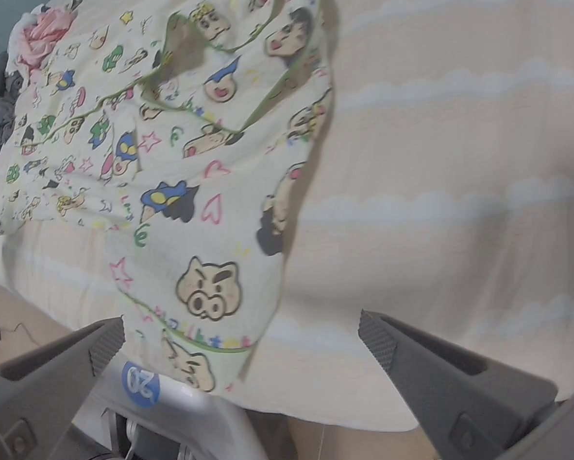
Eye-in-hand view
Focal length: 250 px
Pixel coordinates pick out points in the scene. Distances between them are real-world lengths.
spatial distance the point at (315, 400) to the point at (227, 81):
24 cm
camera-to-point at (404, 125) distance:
14 cm
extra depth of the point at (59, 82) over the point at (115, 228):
10 cm
